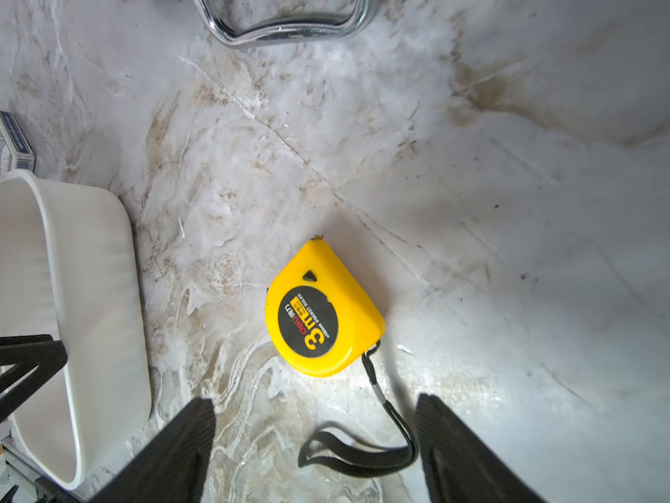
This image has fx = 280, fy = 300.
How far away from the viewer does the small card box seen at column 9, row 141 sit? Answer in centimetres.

It's about 31.5 cm away.

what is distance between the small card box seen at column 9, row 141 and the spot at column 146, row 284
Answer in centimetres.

~27.8 cm

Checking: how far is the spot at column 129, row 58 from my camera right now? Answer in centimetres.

Around 22.6 cm.

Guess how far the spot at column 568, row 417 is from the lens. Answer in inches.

Approximately 4.9 in.

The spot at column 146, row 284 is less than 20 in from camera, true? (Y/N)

Y

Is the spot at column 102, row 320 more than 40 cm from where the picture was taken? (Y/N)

N

